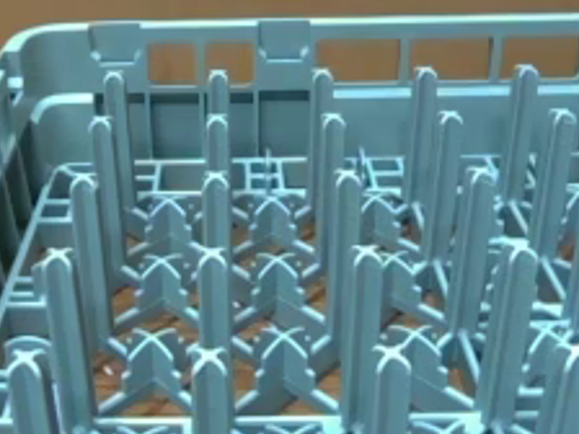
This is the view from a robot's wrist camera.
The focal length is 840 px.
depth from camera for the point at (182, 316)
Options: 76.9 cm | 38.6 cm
38.6 cm
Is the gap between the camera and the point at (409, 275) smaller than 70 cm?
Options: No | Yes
Yes
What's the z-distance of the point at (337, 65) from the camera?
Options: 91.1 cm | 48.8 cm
48.8 cm
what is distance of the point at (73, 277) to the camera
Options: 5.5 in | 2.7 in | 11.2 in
11.2 in
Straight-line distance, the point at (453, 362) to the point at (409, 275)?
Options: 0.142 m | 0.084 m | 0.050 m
0.050 m
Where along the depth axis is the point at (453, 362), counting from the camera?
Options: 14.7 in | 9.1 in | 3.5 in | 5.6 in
14.7 in
